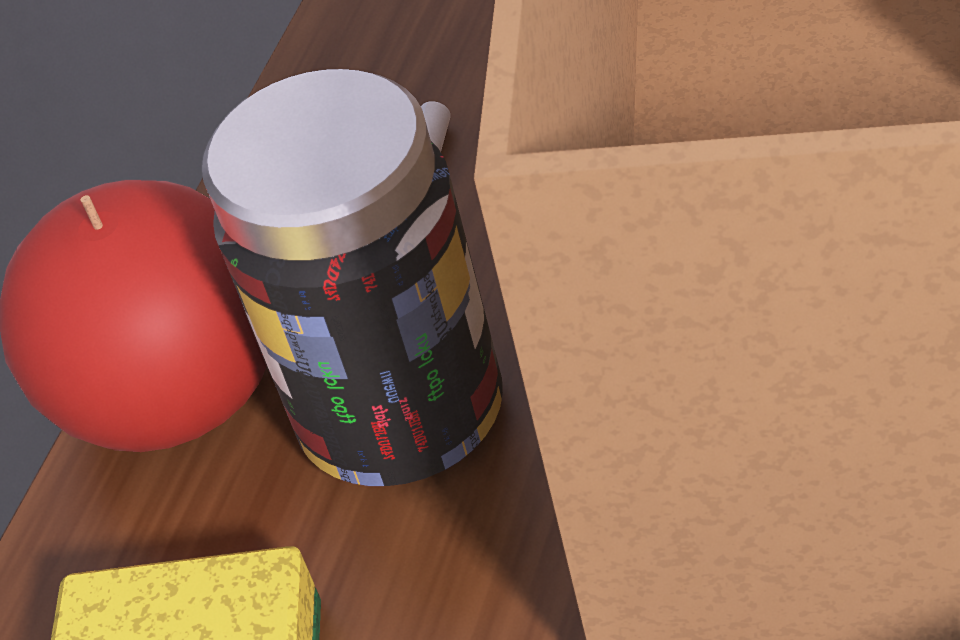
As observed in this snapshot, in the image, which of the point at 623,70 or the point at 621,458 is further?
the point at 623,70

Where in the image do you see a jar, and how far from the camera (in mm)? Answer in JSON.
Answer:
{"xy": [355, 274], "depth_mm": 412}

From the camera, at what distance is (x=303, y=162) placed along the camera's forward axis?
1.356 feet

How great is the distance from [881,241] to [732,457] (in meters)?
0.067

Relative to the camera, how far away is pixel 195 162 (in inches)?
78.28

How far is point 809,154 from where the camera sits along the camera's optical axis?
11.51 inches

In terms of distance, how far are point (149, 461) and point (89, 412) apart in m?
0.042

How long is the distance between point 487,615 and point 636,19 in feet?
0.761

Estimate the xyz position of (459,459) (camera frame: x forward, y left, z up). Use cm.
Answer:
(47.2, 0.6, -3.8)

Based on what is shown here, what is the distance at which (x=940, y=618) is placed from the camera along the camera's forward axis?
394 millimetres

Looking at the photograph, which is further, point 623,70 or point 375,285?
point 623,70

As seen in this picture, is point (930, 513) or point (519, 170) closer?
point (519, 170)

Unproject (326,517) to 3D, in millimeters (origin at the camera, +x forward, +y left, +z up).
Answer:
(475, 42, -54)

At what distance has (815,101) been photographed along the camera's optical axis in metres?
0.547

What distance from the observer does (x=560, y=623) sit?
439 millimetres

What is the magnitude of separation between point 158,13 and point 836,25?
1.732 m

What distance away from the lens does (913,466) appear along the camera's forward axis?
1.158 feet

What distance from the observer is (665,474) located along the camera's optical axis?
0.362m
